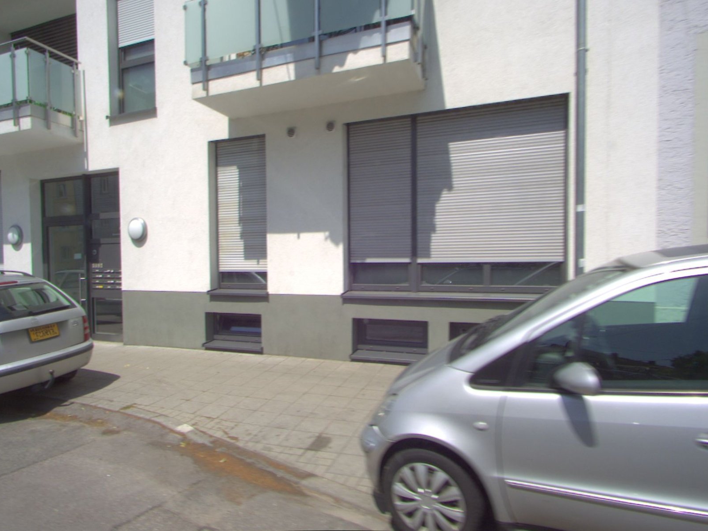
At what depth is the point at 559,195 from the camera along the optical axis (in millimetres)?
5497

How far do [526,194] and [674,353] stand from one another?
2882 millimetres

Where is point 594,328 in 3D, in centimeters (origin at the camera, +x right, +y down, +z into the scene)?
(117, 30, 217)

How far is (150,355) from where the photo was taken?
698 cm

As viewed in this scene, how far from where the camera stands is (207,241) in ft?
23.2

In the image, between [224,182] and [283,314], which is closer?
[283,314]

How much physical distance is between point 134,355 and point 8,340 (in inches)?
111

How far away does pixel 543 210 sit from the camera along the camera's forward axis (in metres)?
5.56

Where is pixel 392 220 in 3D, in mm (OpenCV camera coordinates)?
(545, -619, 6193)

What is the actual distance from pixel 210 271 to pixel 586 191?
5.46 meters

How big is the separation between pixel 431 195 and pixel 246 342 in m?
3.68

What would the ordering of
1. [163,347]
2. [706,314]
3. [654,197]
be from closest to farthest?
[706,314]
[654,197]
[163,347]

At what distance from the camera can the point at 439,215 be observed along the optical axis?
19.6 ft

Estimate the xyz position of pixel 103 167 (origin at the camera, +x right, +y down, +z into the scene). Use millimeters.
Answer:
(-4596, -1741, 7827)

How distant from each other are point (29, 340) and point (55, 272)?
17.9 feet

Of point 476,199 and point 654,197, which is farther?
point 476,199

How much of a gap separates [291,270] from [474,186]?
285 cm

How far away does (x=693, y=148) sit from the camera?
4.93 metres

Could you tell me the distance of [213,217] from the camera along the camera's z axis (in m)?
7.13

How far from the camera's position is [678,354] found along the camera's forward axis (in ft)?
10.3

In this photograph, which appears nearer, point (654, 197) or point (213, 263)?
point (654, 197)

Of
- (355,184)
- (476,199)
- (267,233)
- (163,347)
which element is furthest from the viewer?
(163,347)

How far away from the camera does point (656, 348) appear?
3.14 metres
